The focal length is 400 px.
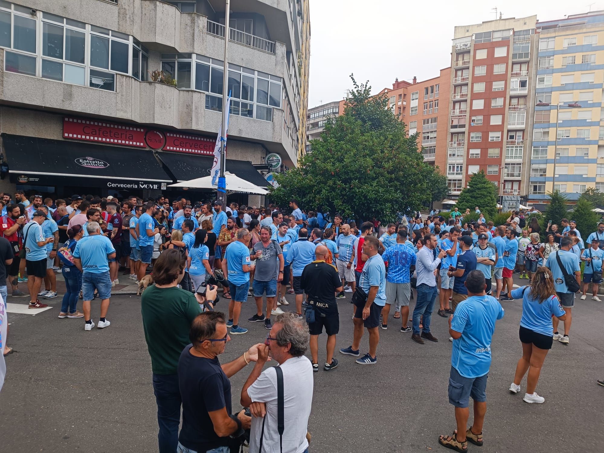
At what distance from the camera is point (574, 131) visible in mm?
53625

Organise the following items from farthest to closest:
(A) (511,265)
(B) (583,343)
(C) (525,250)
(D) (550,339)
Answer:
(C) (525,250), (A) (511,265), (B) (583,343), (D) (550,339)

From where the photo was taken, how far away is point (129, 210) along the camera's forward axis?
10.5 m

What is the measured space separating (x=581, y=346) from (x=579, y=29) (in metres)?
63.2

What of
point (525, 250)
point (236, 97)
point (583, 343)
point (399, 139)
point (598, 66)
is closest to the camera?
point (583, 343)

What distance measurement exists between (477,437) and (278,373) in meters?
2.85

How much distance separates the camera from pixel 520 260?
14133 mm

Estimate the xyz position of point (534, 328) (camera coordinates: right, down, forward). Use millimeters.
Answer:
(2864, 1258, 4918)

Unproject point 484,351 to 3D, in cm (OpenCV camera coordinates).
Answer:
(184, 126, 401)

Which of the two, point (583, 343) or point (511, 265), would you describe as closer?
point (583, 343)

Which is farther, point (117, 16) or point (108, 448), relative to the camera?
point (117, 16)

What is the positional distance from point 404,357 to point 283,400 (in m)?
4.42

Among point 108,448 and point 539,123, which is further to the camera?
point 539,123

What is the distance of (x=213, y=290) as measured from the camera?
3650 millimetres

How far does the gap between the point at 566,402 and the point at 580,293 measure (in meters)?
8.40

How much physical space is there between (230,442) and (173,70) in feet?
64.8

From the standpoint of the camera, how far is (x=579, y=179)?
53.7 meters

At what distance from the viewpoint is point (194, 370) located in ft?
8.13

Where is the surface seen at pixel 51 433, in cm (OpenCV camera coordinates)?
(-246, 204, 393)

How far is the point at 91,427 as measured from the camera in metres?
4.04

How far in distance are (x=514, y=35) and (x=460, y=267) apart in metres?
61.1

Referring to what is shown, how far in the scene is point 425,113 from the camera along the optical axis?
65875mm

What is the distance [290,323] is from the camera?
2.56 m
